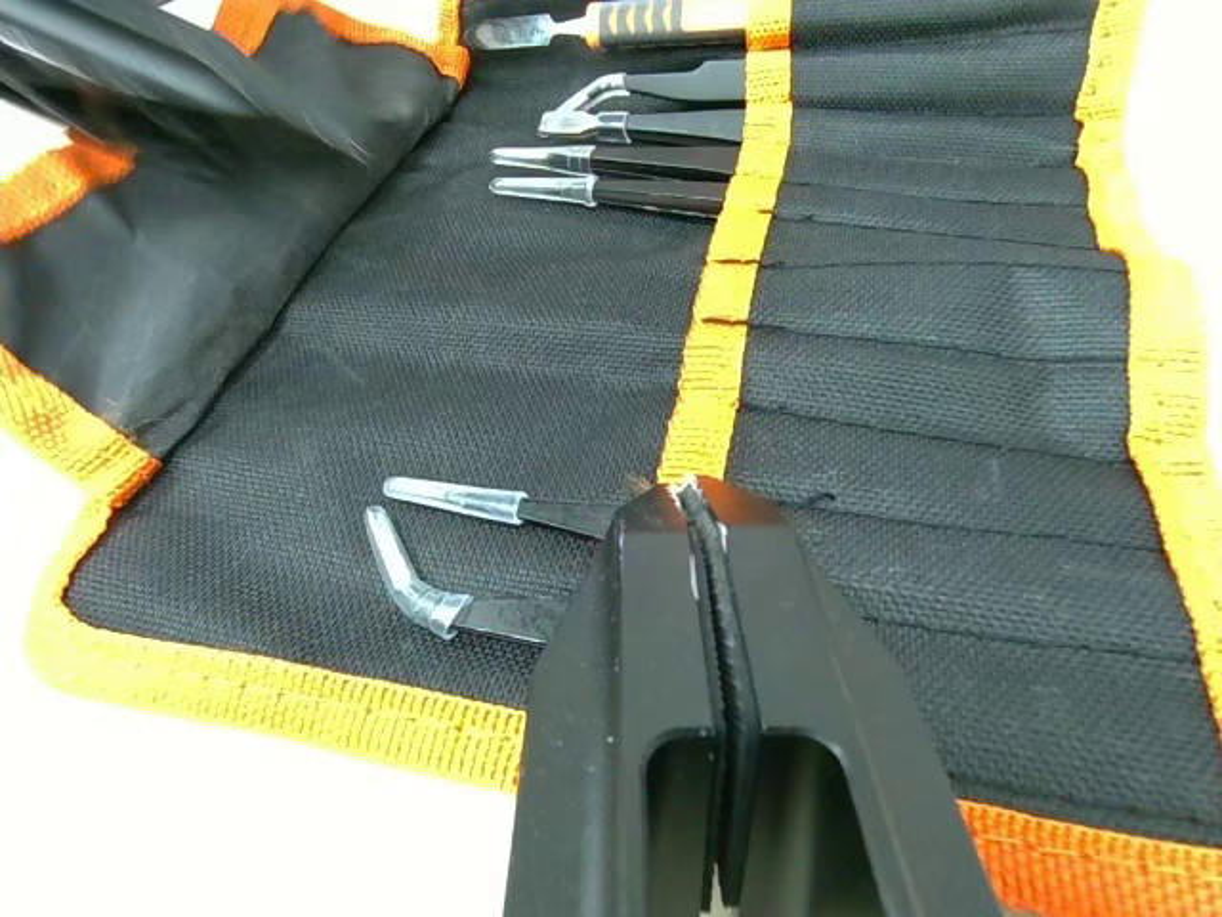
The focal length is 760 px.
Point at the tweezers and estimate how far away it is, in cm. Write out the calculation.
Pixel: (690, 163)
Endpoints: (493, 163), (736, 163)
Size in pixels = 736 - 493 = 243 px
Real size: about 5.7 cm
Distance from the camera = focal length * real size / size in pixels = 760 * 5.7 / 243 = 17.8 cm
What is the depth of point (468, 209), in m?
0.17
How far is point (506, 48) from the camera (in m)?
0.19
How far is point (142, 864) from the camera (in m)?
0.09
